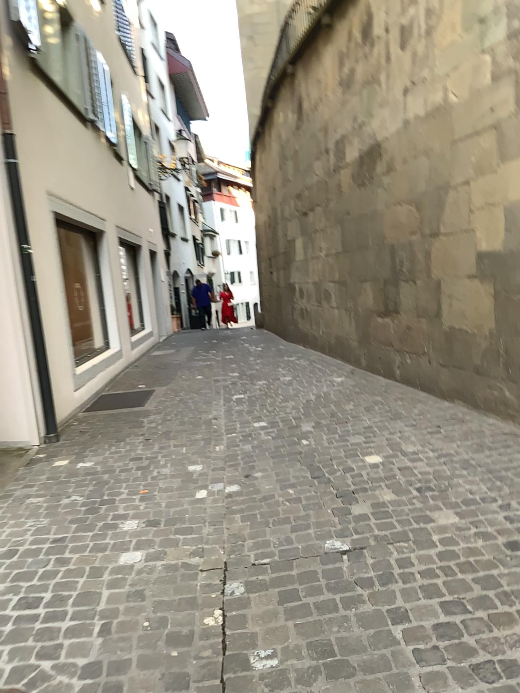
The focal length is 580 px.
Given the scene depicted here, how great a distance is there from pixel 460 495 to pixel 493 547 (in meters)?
0.48

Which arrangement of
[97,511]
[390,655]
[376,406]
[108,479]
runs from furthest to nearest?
[376,406] → [108,479] → [97,511] → [390,655]

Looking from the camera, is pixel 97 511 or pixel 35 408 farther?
pixel 35 408

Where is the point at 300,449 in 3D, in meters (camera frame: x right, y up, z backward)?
(0.28, -0.73, -3.82)

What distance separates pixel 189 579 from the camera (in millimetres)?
2410

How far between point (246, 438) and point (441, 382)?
5.37 feet

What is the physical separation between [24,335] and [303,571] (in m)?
3.21

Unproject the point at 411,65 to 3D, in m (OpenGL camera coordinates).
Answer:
(1.25, 2.25, -4.74)

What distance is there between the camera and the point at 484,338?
404 centimetres

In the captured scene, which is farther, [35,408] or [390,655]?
[35,408]

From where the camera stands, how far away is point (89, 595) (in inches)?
92.3

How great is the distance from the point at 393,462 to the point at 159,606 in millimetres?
1628

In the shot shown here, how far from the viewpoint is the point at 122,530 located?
9.52 feet

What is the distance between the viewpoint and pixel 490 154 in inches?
150

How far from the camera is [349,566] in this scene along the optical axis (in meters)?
2.34

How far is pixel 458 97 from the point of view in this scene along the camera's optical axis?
4102mm

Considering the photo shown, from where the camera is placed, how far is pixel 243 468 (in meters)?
3.64

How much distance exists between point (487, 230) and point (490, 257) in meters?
0.18

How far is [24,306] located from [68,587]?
283 centimetres

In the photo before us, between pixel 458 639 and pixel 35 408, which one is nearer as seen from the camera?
pixel 458 639

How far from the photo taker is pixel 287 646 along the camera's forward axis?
6.32 ft

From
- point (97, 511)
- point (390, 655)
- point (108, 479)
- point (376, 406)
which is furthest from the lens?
point (376, 406)

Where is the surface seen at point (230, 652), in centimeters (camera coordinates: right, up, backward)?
(-10, -105, -194)
